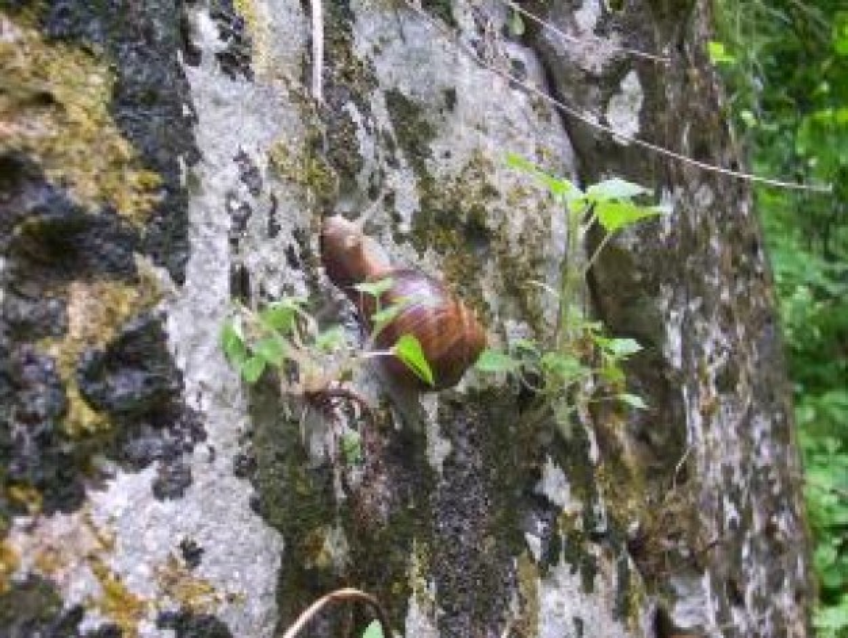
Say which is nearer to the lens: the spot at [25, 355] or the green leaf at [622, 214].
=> The spot at [25, 355] is in front.
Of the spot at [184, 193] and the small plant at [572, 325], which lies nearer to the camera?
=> Should be the spot at [184, 193].
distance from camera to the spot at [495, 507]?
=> Roughly 580 millimetres from the viewpoint.
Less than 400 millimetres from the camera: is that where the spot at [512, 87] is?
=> No.
